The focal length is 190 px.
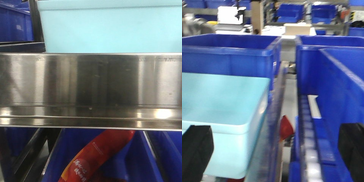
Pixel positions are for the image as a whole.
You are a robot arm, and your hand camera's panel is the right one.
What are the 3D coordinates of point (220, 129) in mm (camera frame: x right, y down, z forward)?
(-74, 53, 264)

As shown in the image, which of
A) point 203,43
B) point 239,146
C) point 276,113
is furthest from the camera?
point 203,43

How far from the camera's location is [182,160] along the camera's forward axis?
8.6 cm

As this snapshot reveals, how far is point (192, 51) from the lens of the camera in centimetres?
49.4

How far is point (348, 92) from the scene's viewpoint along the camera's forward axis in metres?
0.315

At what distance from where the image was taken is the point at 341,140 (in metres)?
0.114

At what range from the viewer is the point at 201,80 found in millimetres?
495

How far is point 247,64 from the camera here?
1.629 feet

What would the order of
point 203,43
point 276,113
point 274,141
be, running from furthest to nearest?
point 203,43
point 276,113
point 274,141

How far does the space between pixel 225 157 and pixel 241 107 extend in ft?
0.845

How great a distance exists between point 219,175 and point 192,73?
0.316 metres

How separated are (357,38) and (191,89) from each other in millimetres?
756

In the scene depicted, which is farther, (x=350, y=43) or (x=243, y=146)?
(x=350, y=43)

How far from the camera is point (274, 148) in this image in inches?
15.45

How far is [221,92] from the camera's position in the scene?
20.81 inches

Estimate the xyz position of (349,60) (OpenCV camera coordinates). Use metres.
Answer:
(0.238, -0.097, 0.587)

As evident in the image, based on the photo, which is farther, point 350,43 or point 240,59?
point 350,43

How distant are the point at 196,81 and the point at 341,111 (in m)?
0.367

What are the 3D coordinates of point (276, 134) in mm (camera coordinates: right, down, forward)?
(8, 100, 433)

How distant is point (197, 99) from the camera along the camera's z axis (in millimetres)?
546

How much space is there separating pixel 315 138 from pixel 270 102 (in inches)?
6.75

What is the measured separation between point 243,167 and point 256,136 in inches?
2.84

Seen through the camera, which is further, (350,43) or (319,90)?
(350,43)
